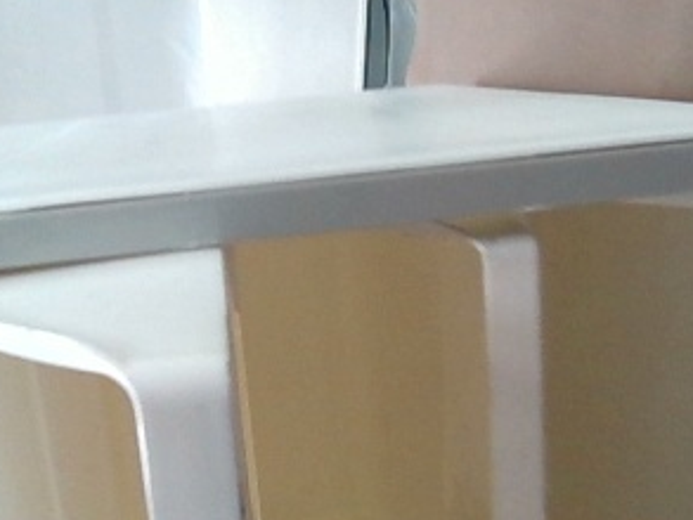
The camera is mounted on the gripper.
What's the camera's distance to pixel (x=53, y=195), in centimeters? Pixel (x=53, y=195) sits about 18.2 cm away.
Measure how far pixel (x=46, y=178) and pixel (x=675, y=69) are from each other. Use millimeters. Somewhere around 208 mm.
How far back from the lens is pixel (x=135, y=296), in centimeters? Pixel (x=135, y=296) sits about 16.1 cm away.
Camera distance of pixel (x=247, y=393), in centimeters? I'd say 26.1 cm.
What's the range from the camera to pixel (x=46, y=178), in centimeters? It's 21.5 cm away.
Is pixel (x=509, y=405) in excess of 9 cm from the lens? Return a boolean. True
